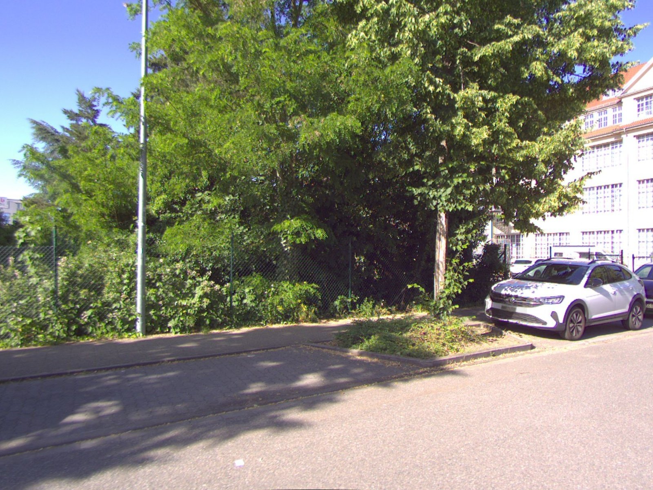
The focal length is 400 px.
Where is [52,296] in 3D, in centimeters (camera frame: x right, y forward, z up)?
(-456, 655, -82)

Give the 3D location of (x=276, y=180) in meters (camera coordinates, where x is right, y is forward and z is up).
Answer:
(-1.07, 8.62, 1.33)

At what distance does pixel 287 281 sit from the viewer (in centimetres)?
897

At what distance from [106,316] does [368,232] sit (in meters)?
6.83

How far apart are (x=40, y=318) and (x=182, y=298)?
224cm

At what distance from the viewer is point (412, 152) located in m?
7.53

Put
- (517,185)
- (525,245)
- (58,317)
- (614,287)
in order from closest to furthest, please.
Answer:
1. (58,317)
2. (517,185)
3. (614,287)
4. (525,245)

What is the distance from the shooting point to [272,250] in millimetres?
8979

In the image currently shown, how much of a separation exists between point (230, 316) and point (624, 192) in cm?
5293

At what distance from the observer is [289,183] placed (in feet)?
28.6

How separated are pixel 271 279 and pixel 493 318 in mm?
5066

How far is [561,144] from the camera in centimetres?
704

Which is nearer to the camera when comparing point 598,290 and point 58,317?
point 58,317

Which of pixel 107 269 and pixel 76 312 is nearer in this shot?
pixel 76 312

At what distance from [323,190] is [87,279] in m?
5.32

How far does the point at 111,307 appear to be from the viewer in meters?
7.50

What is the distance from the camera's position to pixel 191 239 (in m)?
8.16

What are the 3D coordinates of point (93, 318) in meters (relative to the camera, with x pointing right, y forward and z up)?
(-4.05, 6.87, -1.23)

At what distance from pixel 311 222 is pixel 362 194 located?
7.73 ft

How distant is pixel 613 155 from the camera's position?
1911 inches

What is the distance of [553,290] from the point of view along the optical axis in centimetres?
788

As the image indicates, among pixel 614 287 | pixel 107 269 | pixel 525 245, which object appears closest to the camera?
pixel 107 269

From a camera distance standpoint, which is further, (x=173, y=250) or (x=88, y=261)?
(x=173, y=250)
